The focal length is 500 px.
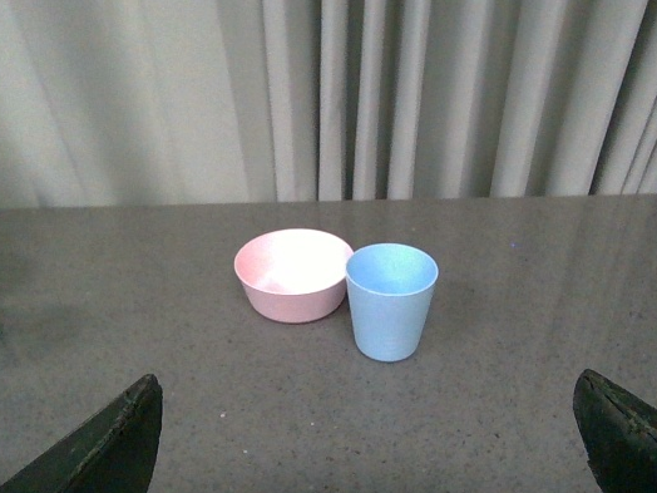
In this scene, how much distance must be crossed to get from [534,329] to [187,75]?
50.1 cm

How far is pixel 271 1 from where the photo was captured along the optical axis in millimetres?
569

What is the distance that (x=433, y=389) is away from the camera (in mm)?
405

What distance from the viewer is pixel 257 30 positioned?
23.73 inches

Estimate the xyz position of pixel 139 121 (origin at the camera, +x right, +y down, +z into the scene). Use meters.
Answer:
(-0.254, -0.169, 0.679)

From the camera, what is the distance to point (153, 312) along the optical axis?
501mm

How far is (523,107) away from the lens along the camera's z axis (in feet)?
2.166

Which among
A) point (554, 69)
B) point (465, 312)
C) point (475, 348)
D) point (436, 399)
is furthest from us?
point (554, 69)

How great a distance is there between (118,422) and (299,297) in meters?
0.376

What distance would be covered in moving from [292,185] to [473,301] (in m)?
0.310

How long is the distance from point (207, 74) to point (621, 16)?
1.614 feet

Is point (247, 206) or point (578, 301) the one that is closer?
point (578, 301)

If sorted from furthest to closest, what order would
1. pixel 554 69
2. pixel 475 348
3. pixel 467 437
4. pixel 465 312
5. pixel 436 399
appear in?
pixel 554 69
pixel 465 312
pixel 475 348
pixel 436 399
pixel 467 437

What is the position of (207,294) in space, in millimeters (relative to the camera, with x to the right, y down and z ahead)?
(-129, 51, 528)

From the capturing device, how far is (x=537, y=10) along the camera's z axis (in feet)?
1.969

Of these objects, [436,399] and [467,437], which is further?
[436,399]

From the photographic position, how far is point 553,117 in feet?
2.258

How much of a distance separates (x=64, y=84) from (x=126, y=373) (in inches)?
16.27

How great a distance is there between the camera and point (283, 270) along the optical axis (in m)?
0.548

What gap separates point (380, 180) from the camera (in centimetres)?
72.8

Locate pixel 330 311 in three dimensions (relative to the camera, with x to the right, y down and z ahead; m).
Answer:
(0.002, 0.064, 0.488)

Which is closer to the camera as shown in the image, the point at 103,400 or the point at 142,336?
the point at 103,400

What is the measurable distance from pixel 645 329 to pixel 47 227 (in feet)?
2.350
